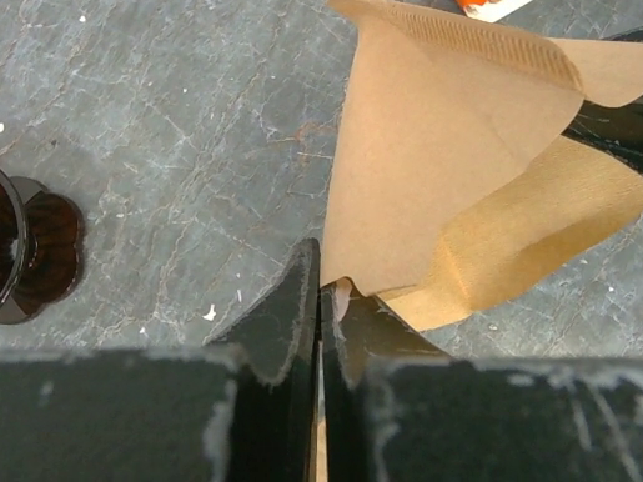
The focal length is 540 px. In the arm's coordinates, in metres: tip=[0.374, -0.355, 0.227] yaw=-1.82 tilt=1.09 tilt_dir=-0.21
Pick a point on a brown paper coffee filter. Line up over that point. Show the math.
Brown paper coffee filter: at (468, 89)
Spot straight below the gripper: (344, 279)
Error right in the picture ≈ 0.037 m
Error up in the picture ≈ 0.035 m
Picture right, in the arm's axes = (cos(yaw), sin(yaw)) = (cos(-1.82), sin(-1.82)) = (-0.247, -0.969)
Picture up, in the arm's axes = (-sin(yaw), cos(yaw)) = (0.969, -0.247)
Move = error right × picture right + error up × picture up = 0.037 × (-0.247, -0.969) + 0.035 × (0.969, -0.247) = (0.025, -0.044) m
Target = tip + move = (0.374, -0.355) + (0.025, -0.044) = (0.399, -0.399) m
Distance to move = √(0.025² + (-0.044)²) = 0.051 m
Lined up to begin with (within 0.02 m)? 0.051 ≥ 0.02, so no
